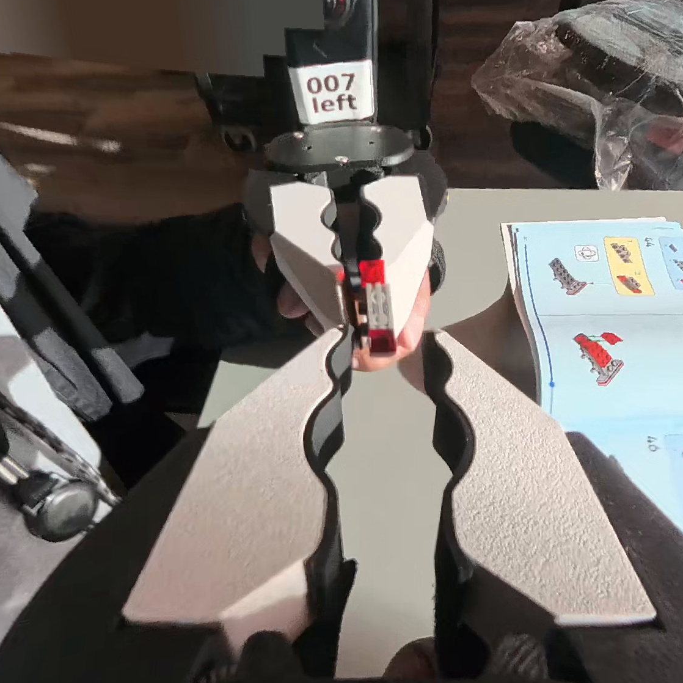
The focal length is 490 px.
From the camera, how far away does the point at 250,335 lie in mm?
341

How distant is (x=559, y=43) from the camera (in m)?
0.82

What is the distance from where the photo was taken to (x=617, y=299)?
31.9 centimetres

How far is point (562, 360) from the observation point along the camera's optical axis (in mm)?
267

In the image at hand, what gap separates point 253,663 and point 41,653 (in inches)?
1.01

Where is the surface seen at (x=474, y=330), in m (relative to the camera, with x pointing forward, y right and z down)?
(0.328, 0.093, -0.006)

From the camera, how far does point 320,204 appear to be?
0.698 feet

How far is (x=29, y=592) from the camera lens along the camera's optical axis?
24.2 centimetres

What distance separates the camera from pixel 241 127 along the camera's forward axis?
194.8 centimetres

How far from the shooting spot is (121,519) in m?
0.08

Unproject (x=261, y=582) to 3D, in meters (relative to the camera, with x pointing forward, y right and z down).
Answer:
(0.067, -0.010, 0.033)

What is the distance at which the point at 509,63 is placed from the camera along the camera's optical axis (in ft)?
2.90

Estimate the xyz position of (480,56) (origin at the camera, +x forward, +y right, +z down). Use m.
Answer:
(2.243, 0.639, -1.251)
